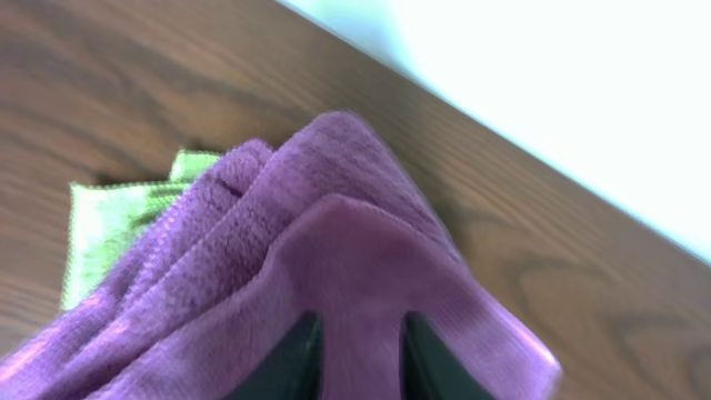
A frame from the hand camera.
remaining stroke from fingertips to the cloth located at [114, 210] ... 3.1 in
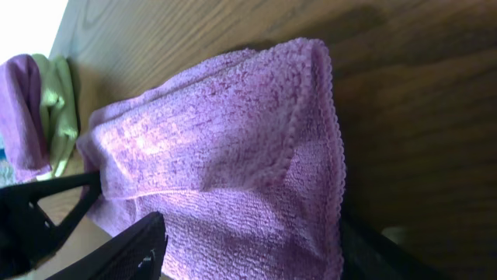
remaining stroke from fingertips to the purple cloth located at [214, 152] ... 1.8 in
